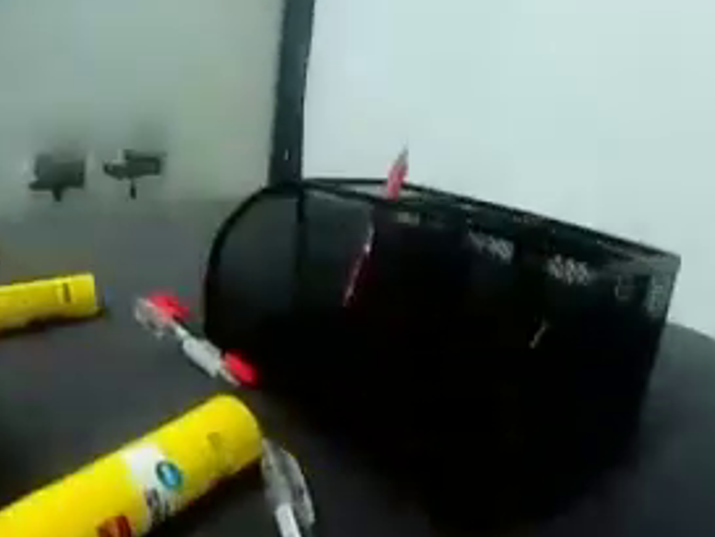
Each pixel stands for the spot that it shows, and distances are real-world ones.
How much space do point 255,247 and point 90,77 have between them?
718 millimetres

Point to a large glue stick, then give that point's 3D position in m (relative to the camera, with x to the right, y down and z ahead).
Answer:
(116, 499), at (-0.074, 0.069, 0.147)

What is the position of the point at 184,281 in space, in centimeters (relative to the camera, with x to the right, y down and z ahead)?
(-14.6, 0.9, 45.4)

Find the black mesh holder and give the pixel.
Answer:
(464,336)

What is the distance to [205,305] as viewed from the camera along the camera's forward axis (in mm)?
335

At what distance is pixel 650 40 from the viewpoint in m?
0.485

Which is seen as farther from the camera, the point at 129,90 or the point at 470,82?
the point at 129,90

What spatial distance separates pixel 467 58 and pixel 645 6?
26.7 centimetres

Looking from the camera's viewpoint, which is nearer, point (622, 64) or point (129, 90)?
point (622, 64)

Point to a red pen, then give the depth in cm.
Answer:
(396, 176), 36.5 cm

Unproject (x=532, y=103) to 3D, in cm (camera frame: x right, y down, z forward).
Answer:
(20.9, -20.3, 62.4)

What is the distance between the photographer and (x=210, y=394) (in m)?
0.267

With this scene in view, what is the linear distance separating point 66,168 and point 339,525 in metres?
0.887

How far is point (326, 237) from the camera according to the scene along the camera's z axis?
34.7 centimetres

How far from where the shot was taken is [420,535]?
0.177 meters

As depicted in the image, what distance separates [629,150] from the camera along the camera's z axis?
52.7cm

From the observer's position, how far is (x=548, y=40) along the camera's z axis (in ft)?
1.946

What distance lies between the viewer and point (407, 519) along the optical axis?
0.186 m

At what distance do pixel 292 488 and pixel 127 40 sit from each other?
906mm

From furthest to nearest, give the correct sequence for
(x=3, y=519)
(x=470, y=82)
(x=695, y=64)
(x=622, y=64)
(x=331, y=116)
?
(x=331, y=116) > (x=470, y=82) > (x=622, y=64) > (x=695, y=64) > (x=3, y=519)
